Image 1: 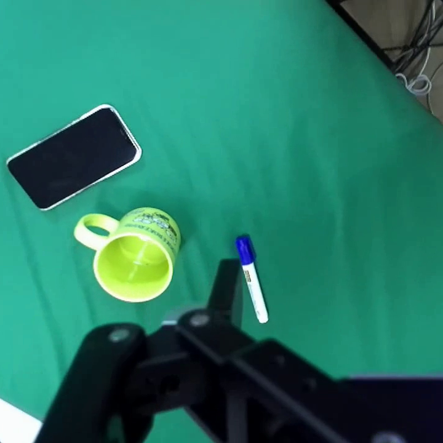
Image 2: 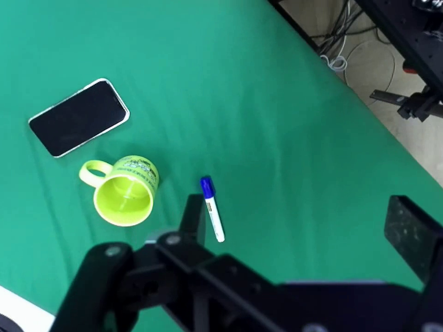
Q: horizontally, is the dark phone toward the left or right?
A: left
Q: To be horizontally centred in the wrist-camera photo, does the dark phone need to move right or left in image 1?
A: right
